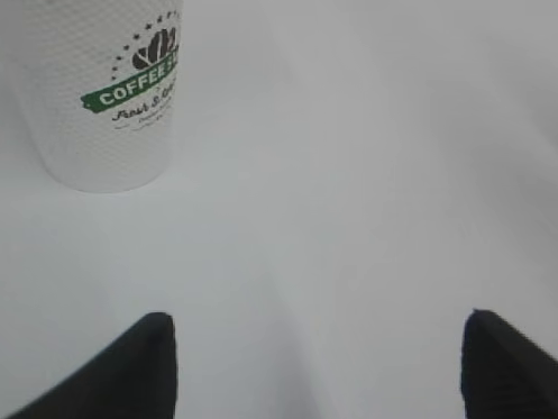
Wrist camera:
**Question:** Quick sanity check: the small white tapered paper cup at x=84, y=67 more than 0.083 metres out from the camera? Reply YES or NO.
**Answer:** YES

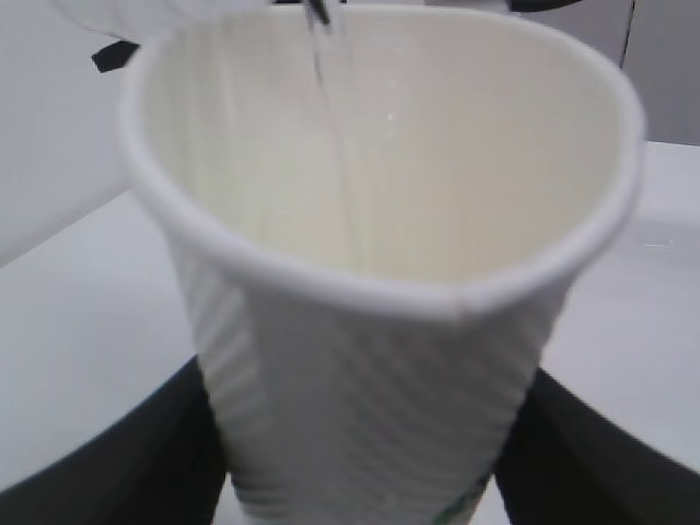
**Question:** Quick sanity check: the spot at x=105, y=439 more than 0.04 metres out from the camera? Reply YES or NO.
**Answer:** YES

